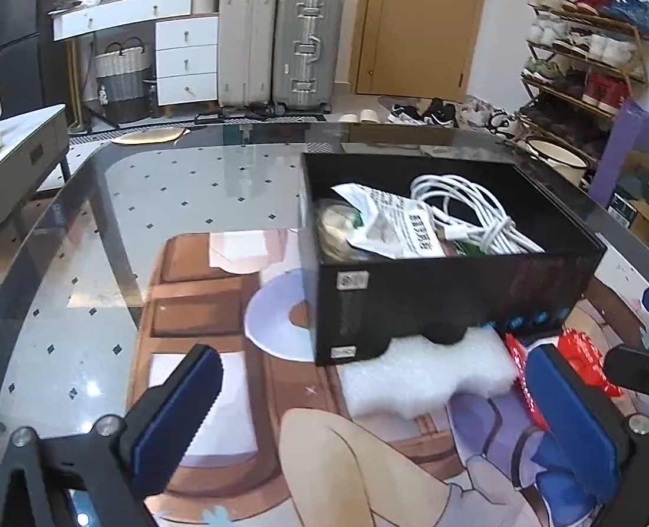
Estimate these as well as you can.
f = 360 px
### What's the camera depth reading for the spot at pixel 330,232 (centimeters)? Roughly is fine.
21 centimetres

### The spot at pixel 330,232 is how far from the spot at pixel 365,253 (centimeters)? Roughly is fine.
4 centimetres

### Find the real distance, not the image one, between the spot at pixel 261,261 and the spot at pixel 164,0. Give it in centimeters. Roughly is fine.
188 centimetres

